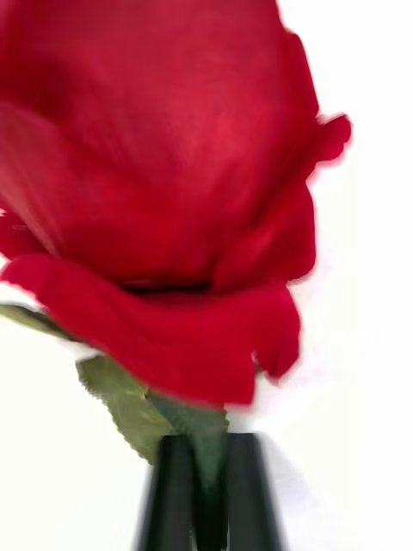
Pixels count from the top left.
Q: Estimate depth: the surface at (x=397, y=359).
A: 9.9 cm
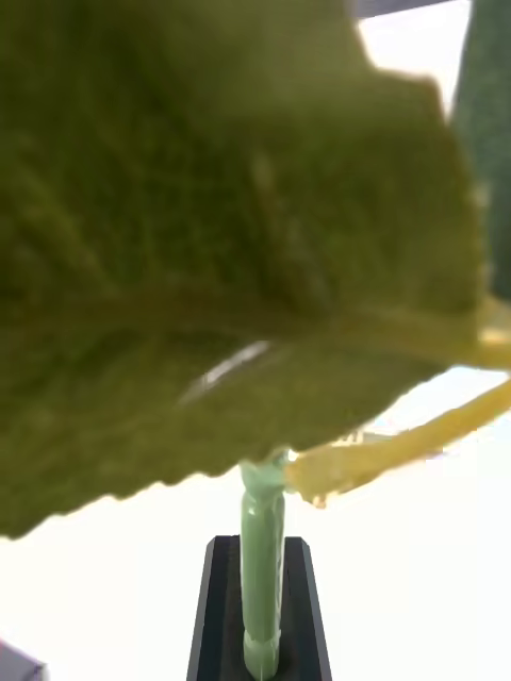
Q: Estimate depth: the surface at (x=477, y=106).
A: 33.4 cm
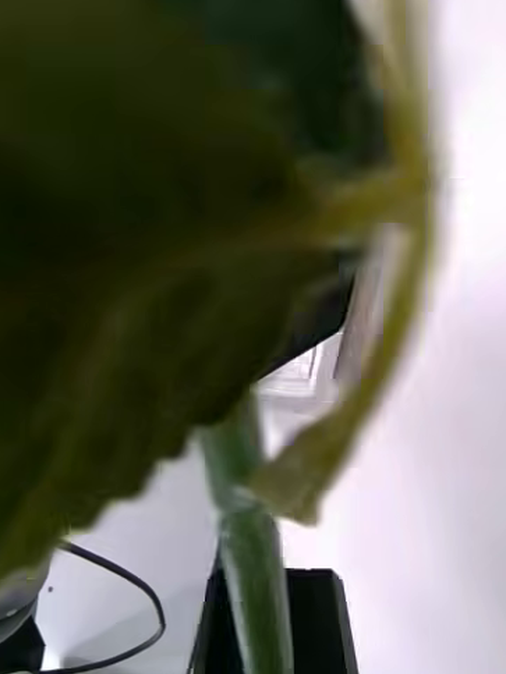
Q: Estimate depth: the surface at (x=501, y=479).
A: 38.6 cm
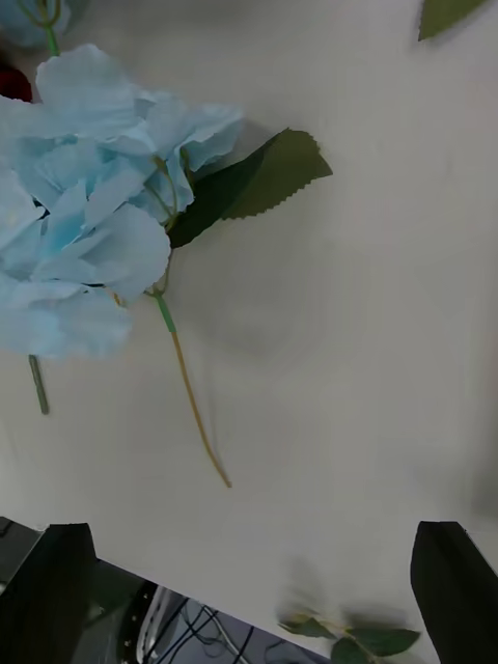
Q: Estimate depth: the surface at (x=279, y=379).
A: 27.4 cm
